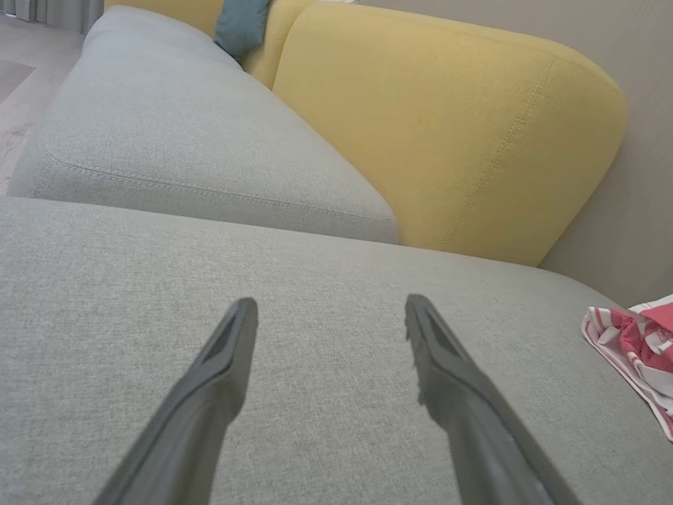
the teal pillow at 242,11 distance from viewpoint = 62.4 inches.
the yellow backrest at 453,118 distance from viewpoint = 26.2 inches.
the spot at pixel 32,9 distance from viewpoint = 103.3 inches.
the spot at pixel 646,249 distance from viewpoint = 26.3 inches.
the spot at pixel 219,231 distance from viewpoint = 13.3 inches.
the spot at pixel 649,144 distance from viewpoint = 27.0 inches.
farther from lens, the spot at pixel 438,237 or the spot at pixel 170,185 = The spot at pixel 438,237.
